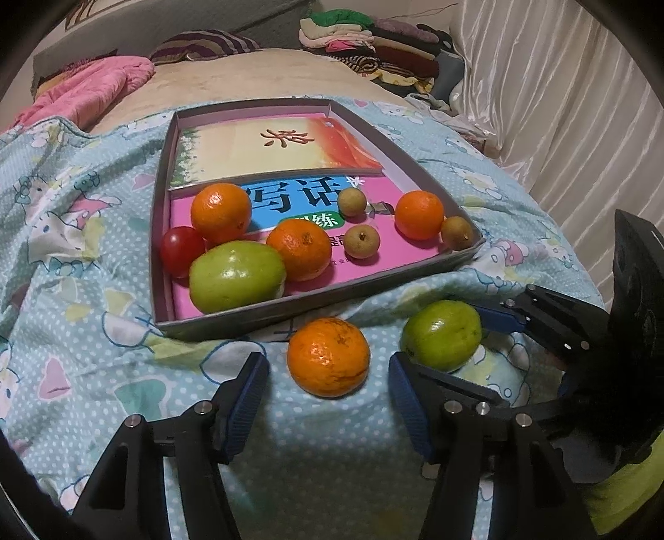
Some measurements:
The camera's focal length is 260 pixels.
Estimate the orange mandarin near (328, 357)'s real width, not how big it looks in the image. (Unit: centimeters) Approximately 4.0 cm.
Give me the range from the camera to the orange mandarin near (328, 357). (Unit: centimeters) Approximately 11.0 cm.
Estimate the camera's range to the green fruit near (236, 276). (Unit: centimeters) Approximately 10.8 cm.
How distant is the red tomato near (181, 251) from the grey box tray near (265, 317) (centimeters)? Approximately 6.1 cm.
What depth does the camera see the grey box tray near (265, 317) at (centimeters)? Approximately 11.8 cm.
